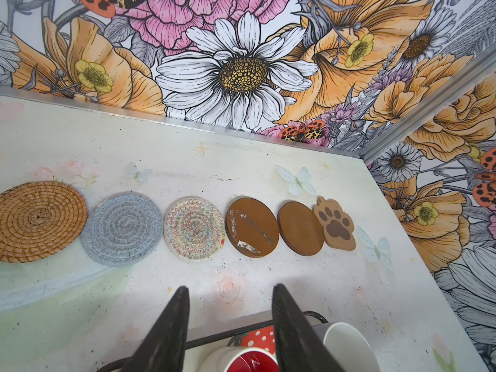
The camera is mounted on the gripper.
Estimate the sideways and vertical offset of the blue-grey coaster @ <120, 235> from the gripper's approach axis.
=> left by 15.8 cm, down by 11.5 cm
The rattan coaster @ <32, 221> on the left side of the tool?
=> yes
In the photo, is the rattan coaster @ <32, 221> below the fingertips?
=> no
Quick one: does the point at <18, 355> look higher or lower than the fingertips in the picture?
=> lower
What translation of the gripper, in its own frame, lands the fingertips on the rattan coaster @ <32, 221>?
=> left by 25.7 cm, down by 8.0 cm, forward by 16.1 cm
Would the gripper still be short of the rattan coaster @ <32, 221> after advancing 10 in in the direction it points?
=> no
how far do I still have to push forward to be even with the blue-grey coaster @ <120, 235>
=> ~17.6 cm
